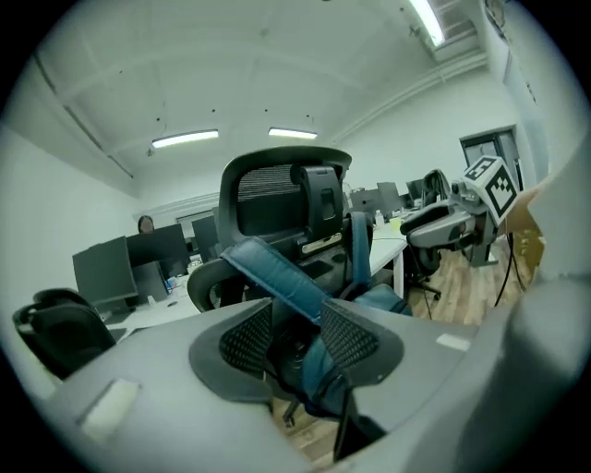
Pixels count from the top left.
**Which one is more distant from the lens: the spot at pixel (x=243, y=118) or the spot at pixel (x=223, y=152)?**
the spot at pixel (x=223, y=152)

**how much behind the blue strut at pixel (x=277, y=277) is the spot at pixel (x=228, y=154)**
8.8 ft

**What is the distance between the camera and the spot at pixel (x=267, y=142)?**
9.8 ft

